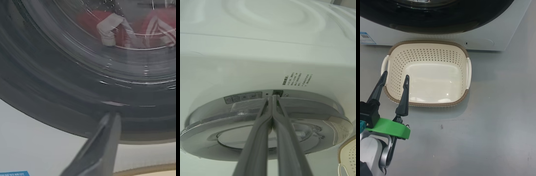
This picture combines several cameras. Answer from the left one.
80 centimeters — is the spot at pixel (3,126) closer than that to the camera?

yes

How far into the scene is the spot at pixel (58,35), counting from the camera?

35.3 centimeters

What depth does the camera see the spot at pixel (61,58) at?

35.4 centimeters

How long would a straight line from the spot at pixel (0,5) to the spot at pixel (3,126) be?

18.5 centimeters

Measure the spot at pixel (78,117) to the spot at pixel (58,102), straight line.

3.2 centimeters

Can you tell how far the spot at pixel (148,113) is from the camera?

34.2 centimeters

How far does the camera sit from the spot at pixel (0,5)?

32.2 centimeters

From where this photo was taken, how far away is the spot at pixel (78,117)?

35.9 centimeters

